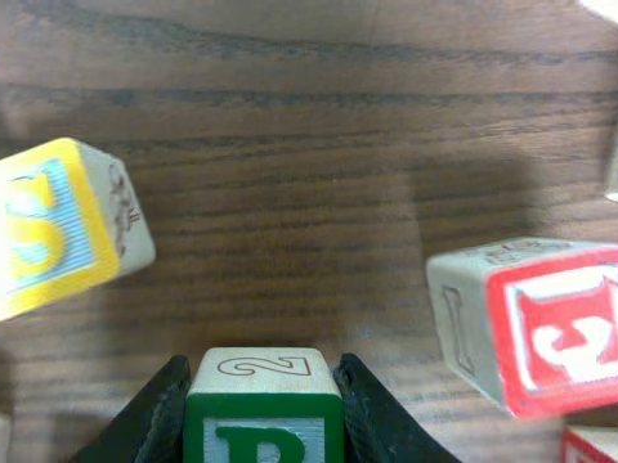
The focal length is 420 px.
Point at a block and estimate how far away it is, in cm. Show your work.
Position in the image: (263, 404)
Endpoints: (186, 405), (341, 405)
Apparent span = 341 - 186 = 155 px
Real span: about 2.9 cm
Distance from the camera = focal length * real span / apparent span = 420 * 2.9 / 155 = 7.9 cm
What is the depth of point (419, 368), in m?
0.113
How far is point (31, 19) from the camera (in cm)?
11.3
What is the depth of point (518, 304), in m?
0.082
